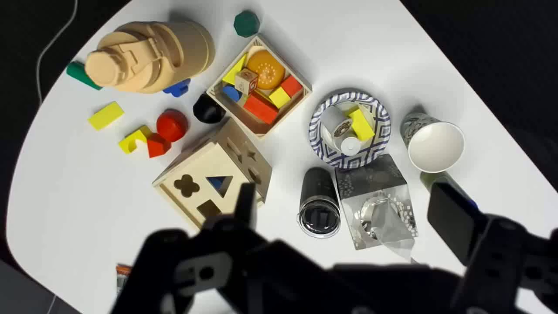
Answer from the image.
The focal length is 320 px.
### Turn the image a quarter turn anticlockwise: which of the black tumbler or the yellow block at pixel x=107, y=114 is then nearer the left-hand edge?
the yellow block

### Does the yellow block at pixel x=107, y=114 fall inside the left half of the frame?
yes

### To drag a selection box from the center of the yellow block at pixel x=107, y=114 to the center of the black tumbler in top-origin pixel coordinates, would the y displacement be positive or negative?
positive

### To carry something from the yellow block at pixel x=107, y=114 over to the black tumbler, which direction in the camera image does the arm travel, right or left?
right

